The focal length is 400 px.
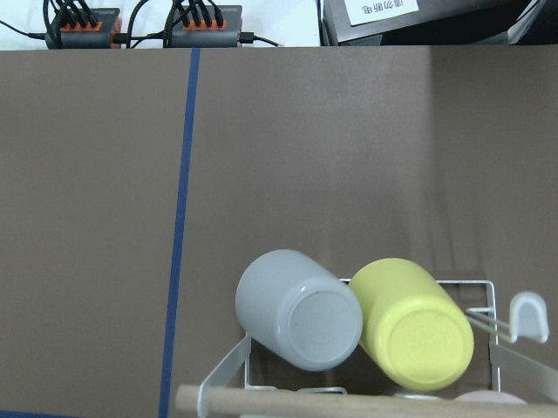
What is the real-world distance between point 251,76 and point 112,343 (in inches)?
12.29

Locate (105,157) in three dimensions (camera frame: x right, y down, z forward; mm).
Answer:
(-188, -55, 436)

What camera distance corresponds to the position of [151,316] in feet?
1.336

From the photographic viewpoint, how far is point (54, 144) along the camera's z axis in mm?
444

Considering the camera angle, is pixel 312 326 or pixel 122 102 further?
pixel 122 102

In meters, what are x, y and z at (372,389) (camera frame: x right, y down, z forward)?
(0.086, 0.170, 0.376)

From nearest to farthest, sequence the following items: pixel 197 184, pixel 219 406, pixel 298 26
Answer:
pixel 219 406, pixel 197 184, pixel 298 26

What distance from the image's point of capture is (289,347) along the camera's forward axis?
0.235 metres

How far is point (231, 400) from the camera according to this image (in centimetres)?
22.2

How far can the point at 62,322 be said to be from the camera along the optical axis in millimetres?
415

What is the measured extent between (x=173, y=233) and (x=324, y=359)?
233 millimetres

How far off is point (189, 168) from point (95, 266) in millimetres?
142

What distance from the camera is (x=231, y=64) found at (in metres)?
0.436

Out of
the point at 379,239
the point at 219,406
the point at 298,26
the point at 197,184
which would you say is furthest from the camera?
the point at 298,26

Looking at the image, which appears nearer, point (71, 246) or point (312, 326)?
point (312, 326)

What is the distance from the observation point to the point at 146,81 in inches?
17.45

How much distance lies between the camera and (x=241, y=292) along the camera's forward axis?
0.293 m

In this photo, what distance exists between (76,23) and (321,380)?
0.539m

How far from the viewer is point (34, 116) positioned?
0.451 meters

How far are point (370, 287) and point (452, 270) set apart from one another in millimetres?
155

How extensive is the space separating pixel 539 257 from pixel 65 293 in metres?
0.471

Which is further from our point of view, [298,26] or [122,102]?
[298,26]

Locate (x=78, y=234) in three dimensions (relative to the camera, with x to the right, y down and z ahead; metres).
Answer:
(-0.213, 0.029, 0.427)
